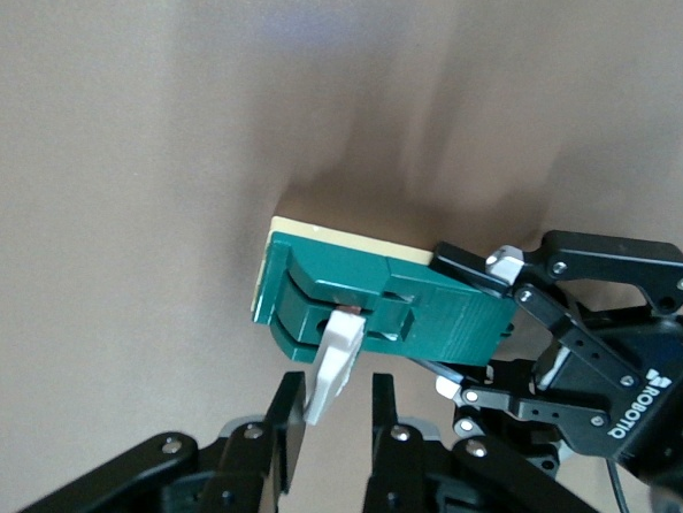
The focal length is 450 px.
- Find a switch. Give the pixel, then the depth in millimeters.
- (380, 300), 188 mm
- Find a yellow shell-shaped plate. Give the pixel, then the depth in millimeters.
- Yellow shell-shaped plate not visible
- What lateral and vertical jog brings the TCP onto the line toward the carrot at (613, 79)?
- Not in frame
